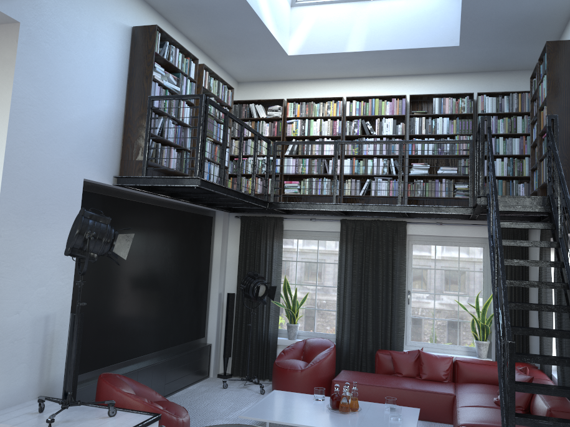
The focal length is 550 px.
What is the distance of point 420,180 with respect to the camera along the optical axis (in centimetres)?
756

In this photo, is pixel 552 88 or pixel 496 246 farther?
pixel 552 88

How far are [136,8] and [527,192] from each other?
5.30m

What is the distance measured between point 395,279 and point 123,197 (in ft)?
12.8

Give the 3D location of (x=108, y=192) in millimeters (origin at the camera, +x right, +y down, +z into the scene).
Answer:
(-1824, -223, 5695)

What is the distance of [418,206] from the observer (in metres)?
6.87

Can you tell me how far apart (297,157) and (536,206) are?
3728 mm

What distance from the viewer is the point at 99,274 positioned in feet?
18.4

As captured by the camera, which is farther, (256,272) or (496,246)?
(256,272)

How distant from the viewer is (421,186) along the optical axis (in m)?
7.56

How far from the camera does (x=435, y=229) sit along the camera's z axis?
304 inches

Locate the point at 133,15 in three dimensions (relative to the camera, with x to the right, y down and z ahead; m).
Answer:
(-1.62, -2.11, 5.78)

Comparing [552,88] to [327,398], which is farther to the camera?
[327,398]

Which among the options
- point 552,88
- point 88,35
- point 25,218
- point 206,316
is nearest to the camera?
point 25,218

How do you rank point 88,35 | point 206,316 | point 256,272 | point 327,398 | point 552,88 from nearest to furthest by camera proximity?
point 88,35, point 552,88, point 327,398, point 256,272, point 206,316

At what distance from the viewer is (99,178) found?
5355mm

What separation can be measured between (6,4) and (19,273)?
2.09 meters

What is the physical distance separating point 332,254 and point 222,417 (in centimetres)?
295

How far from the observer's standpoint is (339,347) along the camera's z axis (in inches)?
309

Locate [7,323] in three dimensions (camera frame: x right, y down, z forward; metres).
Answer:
(-2.15, 0.85, 4.30)

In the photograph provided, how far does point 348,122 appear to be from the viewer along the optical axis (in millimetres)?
7925

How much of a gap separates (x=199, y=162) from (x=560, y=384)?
4375 millimetres

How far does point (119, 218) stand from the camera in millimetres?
5907
